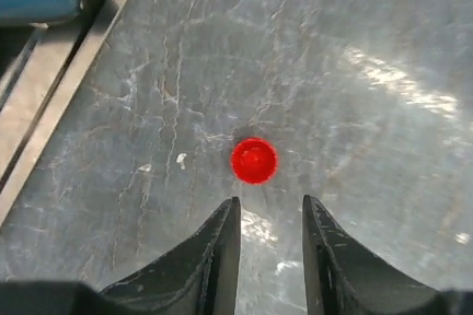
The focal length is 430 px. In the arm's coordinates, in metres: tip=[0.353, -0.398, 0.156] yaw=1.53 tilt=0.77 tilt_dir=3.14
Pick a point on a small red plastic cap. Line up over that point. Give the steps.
Small red plastic cap: pixel (253, 161)
Spot straight below the gripper: (280, 157)
Offset right in the image ≈ -0.018 m
Offset up in the image ≈ -0.002 m
Image right, in the arm's axes = (cos(yaw), sin(yaw)) = (cos(1.53), sin(1.53)) = (0.041, 0.999)
Image up, in the arm's axes = (-sin(yaw), cos(yaw)) = (-0.999, 0.041)
Move = offset right × image right + offset up × image up = -0.018 × (0.041, 0.999) + (-0.002) × (-0.999, 0.041) = (0.001, -0.018) m
New position = tip + move = (0.353, -0.398) + (0.001, -0.018) = (0.354, -0.416) m
Length of the move = √(0.001² + (-0.018)²) = 0.018 m
Lined up already (within 0.02 m)? 0.018 < 0.02, so yes
